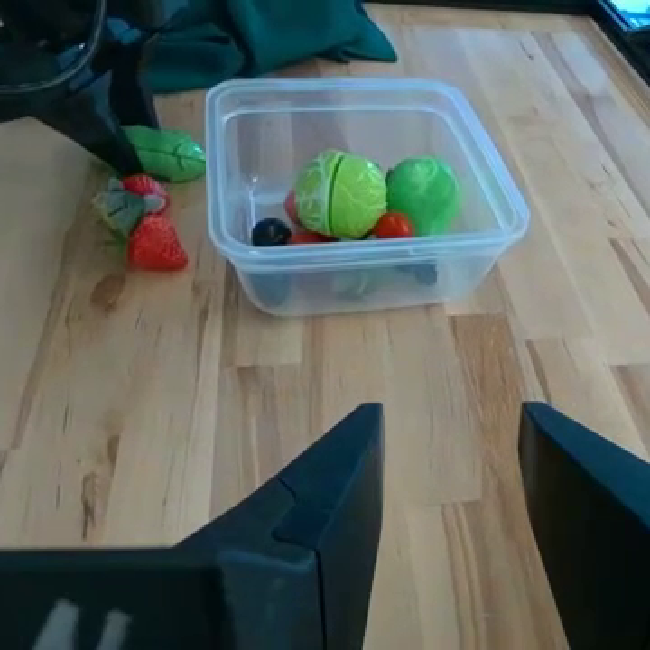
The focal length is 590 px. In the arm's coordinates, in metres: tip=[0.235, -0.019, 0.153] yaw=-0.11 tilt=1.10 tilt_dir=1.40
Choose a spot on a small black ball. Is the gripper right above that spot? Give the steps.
Small black ball: pixel (271, 232)
Spot straight below the gripper: below the image
Offset right in the image ~ -0.076 m
Offset up in the image ~ 0.219 m
Image right, in the arm's axes = (cos(yaw), sin(yaw)) = (cos(-0.11), sin(-0.11)) = (0.994, -0.110)
Image up, in the arm's axes = (-sin(yaw), cos(yaw)) = (0.110, 0.994)
Move = offset right * image right + offset up * image up = -0.076 * (0.994, -0.110) + 0.219 * (0.110, 0.994) = (-0.051, 0.226) m
New position = tip + move = (0.235, -0.019) + (-0.051, 0.226) = (0.184, 0.207) m
Length of the move = sqrt((-0.051)**2 + 0.226**2) = 0.232 m
Lined up (within 0.02 m)? 0.232 >= 0.02, so no
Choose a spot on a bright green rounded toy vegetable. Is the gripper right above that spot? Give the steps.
Bright green rounded toy vegetable: pixel (423, 195)
Spot straight below the gripper: below the image
Offset right in the image ~ 0.014 m
Offset up in the image ~ 0.242 m
Image right, in the arm's axes = (cos(yaw), sin(yaw)) = (cos(-0.11), sin(-0.11)) = (0.994, -0.110)
Image up, in the arm's axes = (-sin(yaw), cos(yaw)) = (0.110, 0.994)
Move = offset right * image right + offset up * image up = 0.014 * (0.994, -0.110) + 0.242 * (0.110, 0.994) = (0.041, 0.239) m
New position = tip + move = (0.235, -0.019) + (0.041, 0.239) = (0.276, 0.220) m
Length of the move = sqrt(0.041**2 + 0.239**2) = 0.242 m
Lined up (within 0.02 m)? 0.242 >= 0.02, so no
